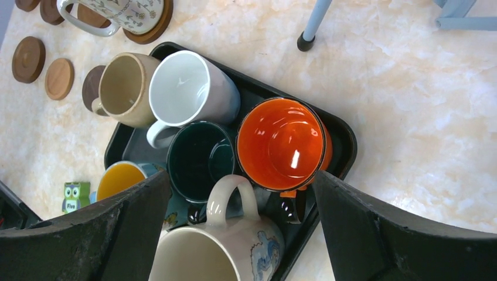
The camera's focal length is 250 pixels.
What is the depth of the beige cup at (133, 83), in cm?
32.5
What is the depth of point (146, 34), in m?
0.430
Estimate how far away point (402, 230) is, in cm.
6.7
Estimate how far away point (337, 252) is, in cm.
11.2
